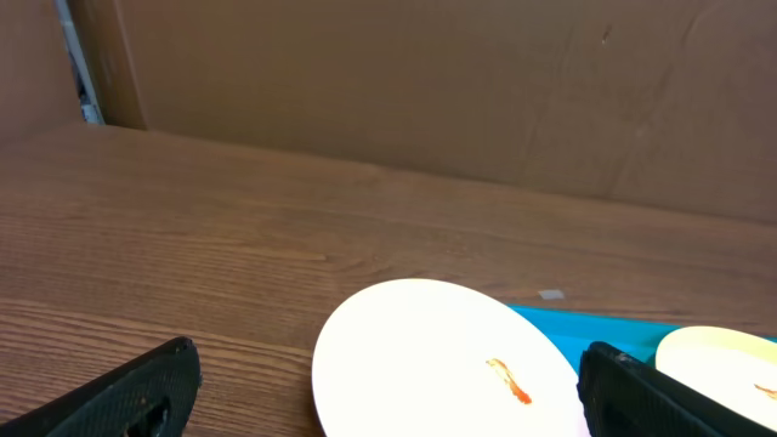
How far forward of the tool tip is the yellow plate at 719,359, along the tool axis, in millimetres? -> 179 mm
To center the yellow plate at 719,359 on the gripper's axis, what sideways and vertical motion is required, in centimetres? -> Right: 28.4 cm; down: 18.4 cm
